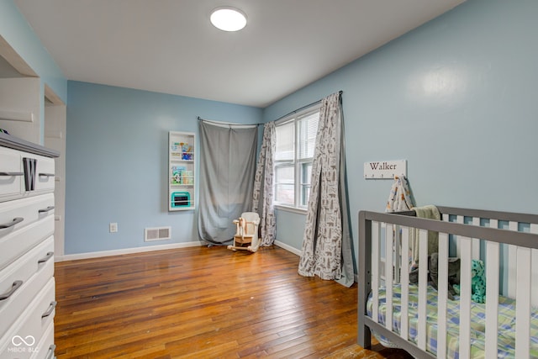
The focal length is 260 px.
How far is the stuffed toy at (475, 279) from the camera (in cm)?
155.6
